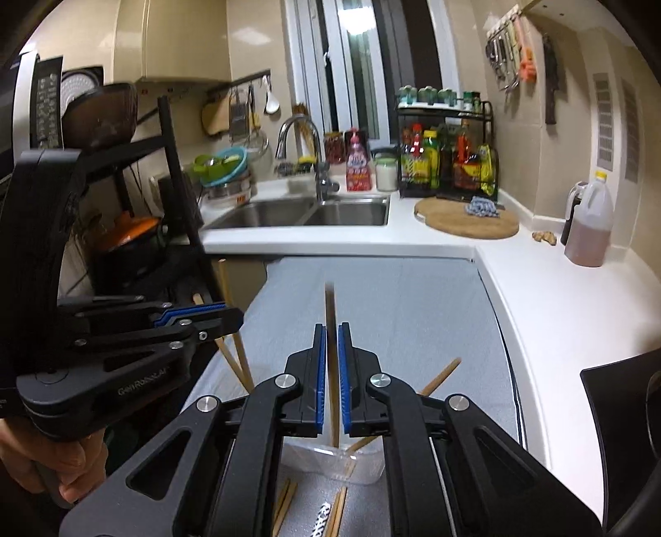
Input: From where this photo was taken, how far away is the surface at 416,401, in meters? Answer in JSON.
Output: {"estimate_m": 0.068}
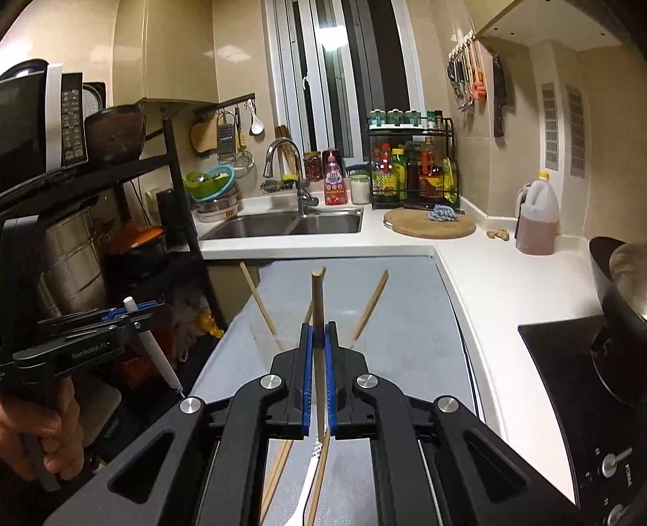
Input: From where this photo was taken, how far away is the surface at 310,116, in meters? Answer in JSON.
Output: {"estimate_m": 1.244}
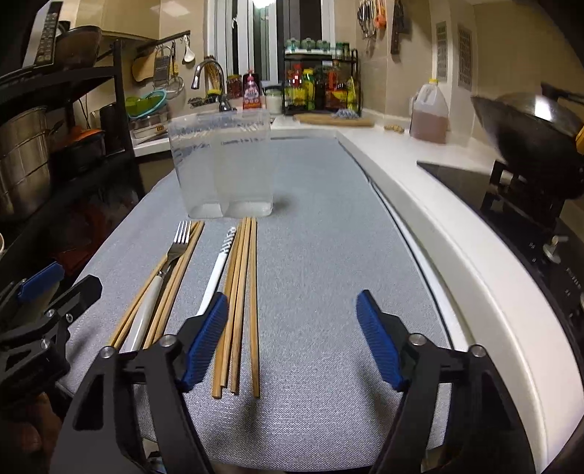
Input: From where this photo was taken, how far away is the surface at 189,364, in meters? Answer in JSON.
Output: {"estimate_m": 0.062}
